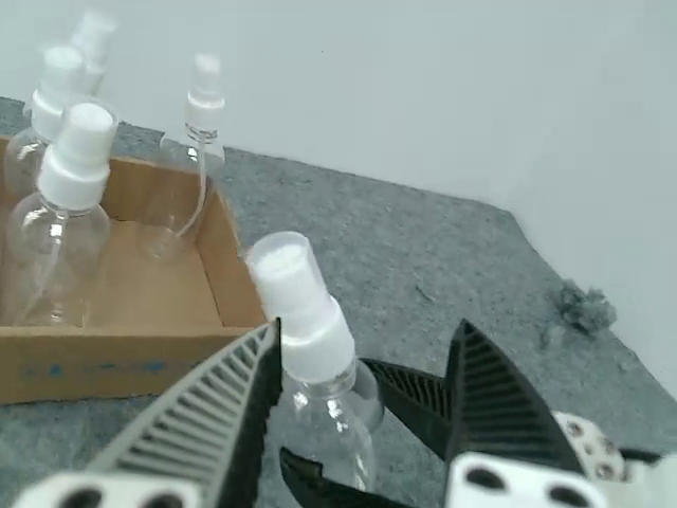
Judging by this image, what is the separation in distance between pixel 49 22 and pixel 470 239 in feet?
1.544

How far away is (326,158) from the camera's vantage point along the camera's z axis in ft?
1.864

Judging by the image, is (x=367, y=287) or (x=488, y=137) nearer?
(x=367, y=287)

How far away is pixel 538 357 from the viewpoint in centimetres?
47.9

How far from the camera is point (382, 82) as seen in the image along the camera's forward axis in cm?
52.5

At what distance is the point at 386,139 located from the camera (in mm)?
580

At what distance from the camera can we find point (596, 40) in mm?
579

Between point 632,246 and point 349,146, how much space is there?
0.369 metres

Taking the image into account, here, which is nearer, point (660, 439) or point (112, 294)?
point (112, 294)

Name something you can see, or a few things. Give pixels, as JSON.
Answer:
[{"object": "topped bottle", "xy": [317, 372]}, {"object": "box", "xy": [106, 356]}]

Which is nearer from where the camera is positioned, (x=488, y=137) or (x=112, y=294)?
(x=112, y=294)

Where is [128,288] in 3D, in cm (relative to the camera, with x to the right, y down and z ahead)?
(-13.8, 2.0, 31.8)

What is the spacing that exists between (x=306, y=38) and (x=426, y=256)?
25.0cm

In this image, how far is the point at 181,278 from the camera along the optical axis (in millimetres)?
342

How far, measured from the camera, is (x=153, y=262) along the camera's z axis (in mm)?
342

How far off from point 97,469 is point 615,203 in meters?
0.670

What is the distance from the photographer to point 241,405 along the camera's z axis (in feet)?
0.309

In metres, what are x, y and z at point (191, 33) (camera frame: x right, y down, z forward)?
(-0.128, -0.199, 0.424)
